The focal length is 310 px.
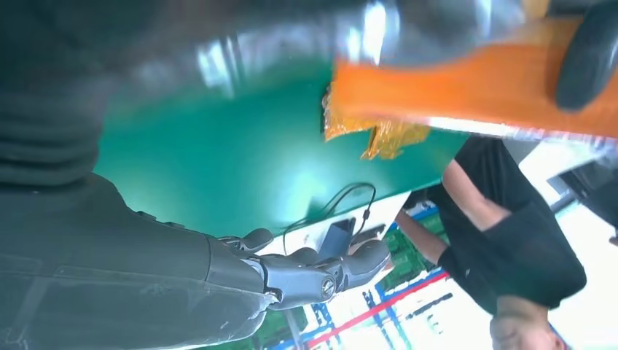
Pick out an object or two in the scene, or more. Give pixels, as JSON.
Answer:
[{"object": "held bottle", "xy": [466, 88]}]

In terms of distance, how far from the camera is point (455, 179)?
0.927m

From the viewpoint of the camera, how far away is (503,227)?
2.874ft

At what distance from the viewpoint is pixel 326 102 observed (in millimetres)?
465

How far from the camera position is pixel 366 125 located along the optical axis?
0.549 meters

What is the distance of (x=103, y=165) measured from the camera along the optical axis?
15.14 inches

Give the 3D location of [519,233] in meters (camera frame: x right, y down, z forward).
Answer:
(0.582, 0.150, 0.856)

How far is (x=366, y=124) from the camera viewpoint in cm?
54.7

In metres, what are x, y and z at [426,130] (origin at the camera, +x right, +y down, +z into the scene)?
(0.250, -0.103, 0.658)

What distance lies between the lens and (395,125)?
0.595 meters

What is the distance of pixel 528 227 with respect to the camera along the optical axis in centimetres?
85.3
